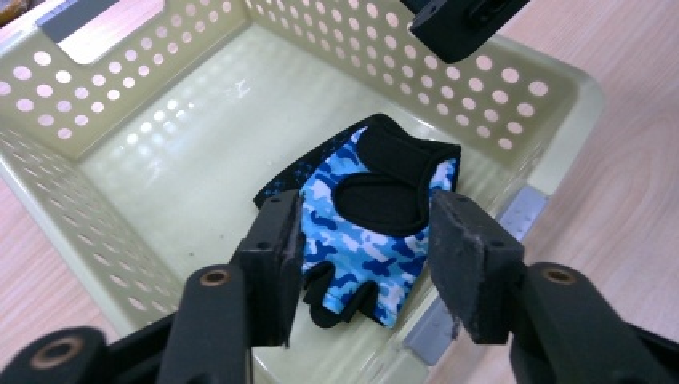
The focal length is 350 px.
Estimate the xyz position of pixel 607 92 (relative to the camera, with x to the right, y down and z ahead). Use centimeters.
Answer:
(18.8, -7.0, 24.1)

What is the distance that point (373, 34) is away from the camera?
0.229m

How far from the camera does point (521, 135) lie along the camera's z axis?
199 mm

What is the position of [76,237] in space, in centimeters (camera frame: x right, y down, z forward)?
(-12.0, 2.1, 15.7)

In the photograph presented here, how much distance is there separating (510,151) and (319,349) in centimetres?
16.3

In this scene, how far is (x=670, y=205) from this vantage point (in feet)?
0.666

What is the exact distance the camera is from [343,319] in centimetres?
18.8

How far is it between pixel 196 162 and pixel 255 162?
46mm

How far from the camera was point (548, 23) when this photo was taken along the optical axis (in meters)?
0.275

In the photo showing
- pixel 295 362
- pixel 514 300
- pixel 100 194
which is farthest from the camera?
pixel 100 194

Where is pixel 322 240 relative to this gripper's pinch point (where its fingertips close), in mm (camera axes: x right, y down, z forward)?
(-19, 20, 82)

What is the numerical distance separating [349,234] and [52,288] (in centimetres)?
20.4

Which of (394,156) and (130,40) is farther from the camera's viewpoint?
(130,40)

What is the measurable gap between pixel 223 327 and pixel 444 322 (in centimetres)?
8.3

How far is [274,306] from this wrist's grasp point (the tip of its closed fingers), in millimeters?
48

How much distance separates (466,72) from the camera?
0.200 meters

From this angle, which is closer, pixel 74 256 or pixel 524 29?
pixel 74 256

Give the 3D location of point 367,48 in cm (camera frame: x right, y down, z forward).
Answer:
(1.9, -10.1, 24.3)

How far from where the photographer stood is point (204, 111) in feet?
0.913

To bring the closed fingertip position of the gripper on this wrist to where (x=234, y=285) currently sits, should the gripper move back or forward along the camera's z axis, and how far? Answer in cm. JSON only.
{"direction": "back", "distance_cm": 4.5}

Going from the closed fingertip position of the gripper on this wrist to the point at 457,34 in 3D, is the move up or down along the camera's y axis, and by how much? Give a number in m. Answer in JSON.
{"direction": "up", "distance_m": 0.066}

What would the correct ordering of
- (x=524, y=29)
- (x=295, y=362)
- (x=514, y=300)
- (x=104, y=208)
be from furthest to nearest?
(x=524, y=29) > (x=104, y=208) > (x=295, y=362) > (x=514, y=300)

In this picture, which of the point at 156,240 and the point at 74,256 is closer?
the point at 74,256

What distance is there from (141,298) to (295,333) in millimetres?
84

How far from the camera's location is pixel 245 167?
0.251 metres

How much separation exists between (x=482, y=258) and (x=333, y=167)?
5.96 inches

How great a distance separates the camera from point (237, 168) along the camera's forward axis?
9.90 inches
